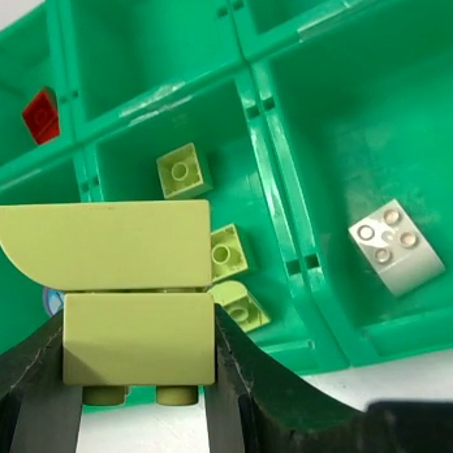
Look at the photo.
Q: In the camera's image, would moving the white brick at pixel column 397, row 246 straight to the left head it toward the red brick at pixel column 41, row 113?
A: yes
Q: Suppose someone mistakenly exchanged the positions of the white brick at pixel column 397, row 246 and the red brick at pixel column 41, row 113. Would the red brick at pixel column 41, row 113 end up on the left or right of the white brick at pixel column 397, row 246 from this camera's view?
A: right
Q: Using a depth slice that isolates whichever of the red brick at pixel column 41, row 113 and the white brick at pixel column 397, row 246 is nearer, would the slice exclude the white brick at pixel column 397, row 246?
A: no
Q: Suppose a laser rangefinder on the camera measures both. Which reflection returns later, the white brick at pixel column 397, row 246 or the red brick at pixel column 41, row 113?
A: the red brick
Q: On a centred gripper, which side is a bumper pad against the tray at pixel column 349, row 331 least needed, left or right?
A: left
